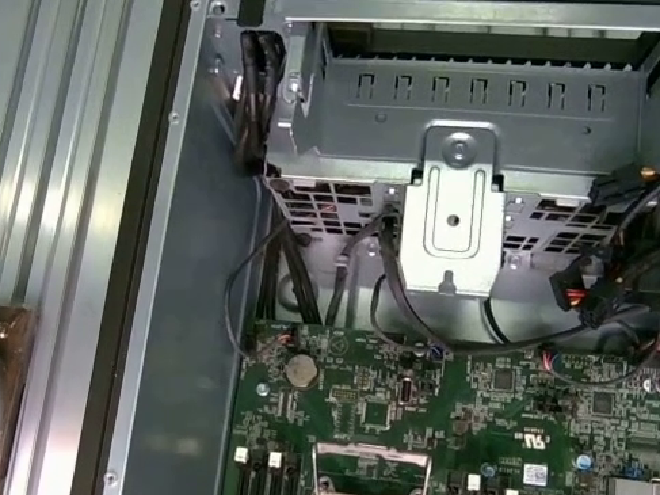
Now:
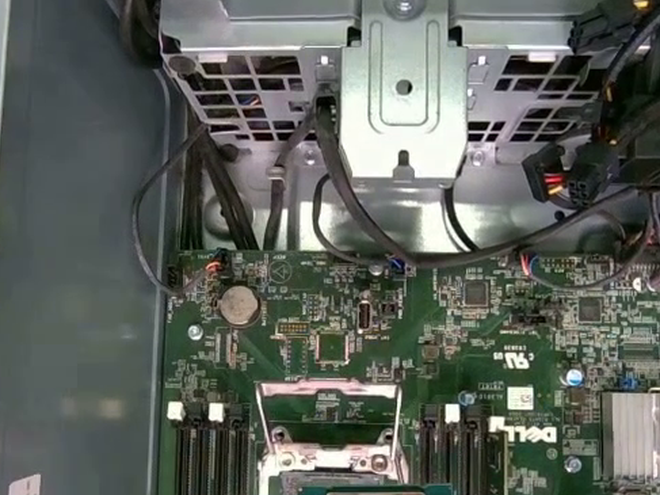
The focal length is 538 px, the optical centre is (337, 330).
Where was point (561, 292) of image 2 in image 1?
[578, 386]
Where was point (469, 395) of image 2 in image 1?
[490, 467]
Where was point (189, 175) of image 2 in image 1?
[269, 255]
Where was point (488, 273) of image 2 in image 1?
[515, 363]
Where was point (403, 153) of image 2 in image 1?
[448, 273]
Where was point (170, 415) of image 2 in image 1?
[236, 458]
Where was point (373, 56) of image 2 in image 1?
[430, 193]
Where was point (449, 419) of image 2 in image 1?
[471, 487]
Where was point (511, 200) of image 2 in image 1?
[541, 299]
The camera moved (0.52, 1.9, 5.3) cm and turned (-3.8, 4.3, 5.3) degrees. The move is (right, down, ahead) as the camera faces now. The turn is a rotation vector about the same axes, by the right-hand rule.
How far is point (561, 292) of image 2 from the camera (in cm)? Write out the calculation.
Same point in image 1: (578, 386)
Lens distortion: small
Corrected for the turn = (578, 386) rotated by (3.8, -4.3, -5.3) degrees = (533, 329)
Parallax in y = 329 - 292 = 37 px
Pixels from centre = 329 - 330 = -1 px
Depth = (focal length * move down - pixels from centre * move ahead) / parallax = (538 * 1.9 - (-1) * 5.3) / 37 = (1022.2 - (-5.3)) / 37 = 1027.5 / 37 = 27.8 cm
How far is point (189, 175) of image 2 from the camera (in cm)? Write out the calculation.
Same point in image 1: (269, 255)
Lens distortion: small
Corrected for the turn = (269, 255) rotated by (3.8, -4.3, -5.3) degrees = (218, 226)
Parallax in y = 226 - 175 = 51 px
Pixels from centre = 226 - 330 = -104 px
Depth = (focal length * move down - pixels from centre * move ahead) / parallax = (538 * 1.9 - (-104) * 5.3) / 51 = (1022.2 - (-551.2)) / 51 = 1573.4 / 51 = 30.9 cm
